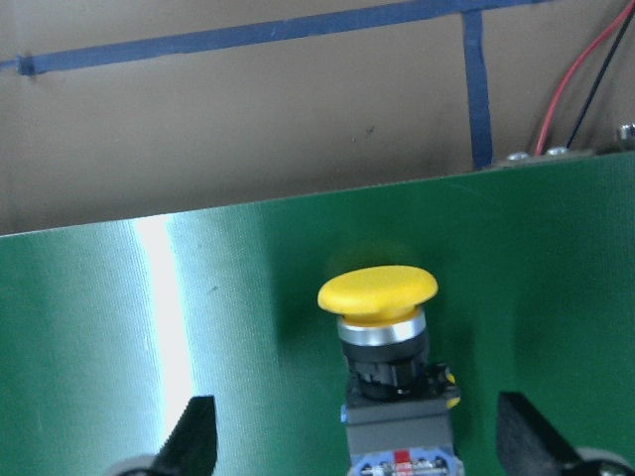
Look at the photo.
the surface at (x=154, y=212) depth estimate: 25.1 centimeters
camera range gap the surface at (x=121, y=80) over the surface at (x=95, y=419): 6.2 centimeters
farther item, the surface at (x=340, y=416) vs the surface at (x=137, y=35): The surface at (x=137, y=35)
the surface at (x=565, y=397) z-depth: 17.1 centimeters
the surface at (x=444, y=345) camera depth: 17.3 centimeters
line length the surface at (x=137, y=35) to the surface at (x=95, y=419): 19.2 centimeters
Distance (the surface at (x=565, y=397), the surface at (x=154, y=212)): 21.1 centimeters
